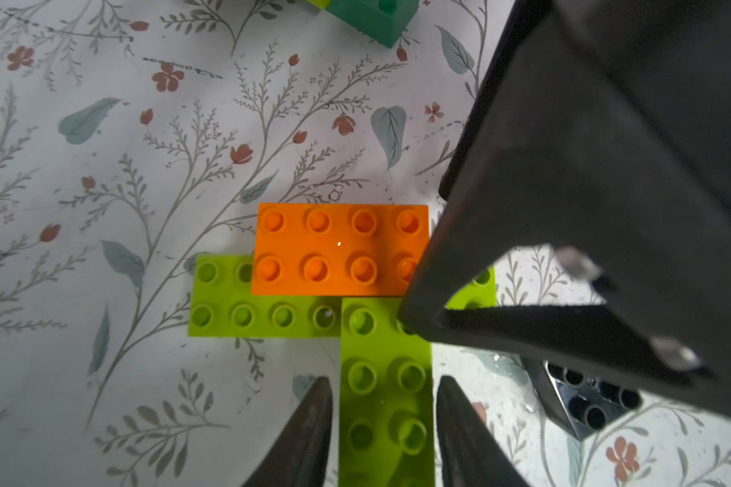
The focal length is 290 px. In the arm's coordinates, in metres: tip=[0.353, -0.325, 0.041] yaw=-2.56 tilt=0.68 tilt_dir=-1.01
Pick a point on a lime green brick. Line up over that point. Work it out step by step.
Lime green brick: pixel (384, 375)
Spot straight below the gripper: (389, 390)
Error right in the image ≈ -0.002 m
Error up in the image ≈ 0.006 m
Image right, in the arm's axes = (cos(yaw), sin(yaw)) = (cos(-2.56), sin(-2.56)) = (-0.836, -0.549)
Image up, in the arm's axes = (-sin(yaw), cos(yaw)) = (0.549, -0.836)
Move = error right × image right + error up × image up = -0.002 × (-0.836, -0.549) + 0.006 × (0.549, -0.836) = (0.005, -0.004) m
Target = tip + move = (0.353, -0.325) + (0.005, -0.004) = (0.358, -0.329) m
Distance to move = √(0.005² + (-0.004)²) = 0.006 m
Lined up already (within 0.02 m)? 0.006 < 0.02, so yes
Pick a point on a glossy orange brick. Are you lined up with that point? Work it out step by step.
Glossy orange brick: pixel (341, 247)
Spot straight below the gripper: (389, 390)
Error right in the image ≈ -0.017 m
Error up in the image ≈ 0.045 m
Image right, in the arm's axes = (cos(yaw), sin(yaw)) = (cos(-2.56), sin(-2.56)) = (-0.836, -0.549)
Image up, in the arm's axes = (-sin(yaw), cos(yaw)) = (0.549, -0.836)
Move = error right × image right + error up × image up = -0.017 × (-0.836, -0.549) + 0.045 × (0.549, -0.836) = (0.039, -0.028) m
Target = tip + move = (0.353, -0.325) + (0.039, -0.028) = (0.392, -0.353) m
Distance to move = √(0.039² + (-0.028)²) = 0.048 m
Lined up (within 0.02 m)? 0.048 ≥ 0.02, so no
